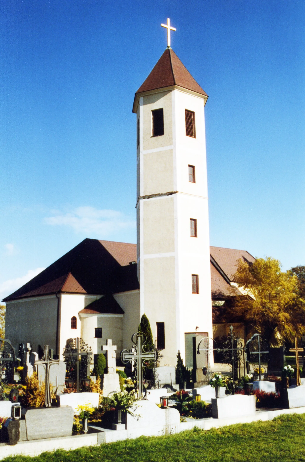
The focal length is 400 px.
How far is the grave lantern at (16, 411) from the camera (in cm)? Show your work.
Opposite edges: (16, 403), (15, 420)
Real size: about 37.6 cm
Size in the image = sqrt((16 - 15)^2 + (420 - 403)^2) = 17 px
Depth = focal length * real size / size in the image = 400 * 37.6 / 17 = 884.7 cm
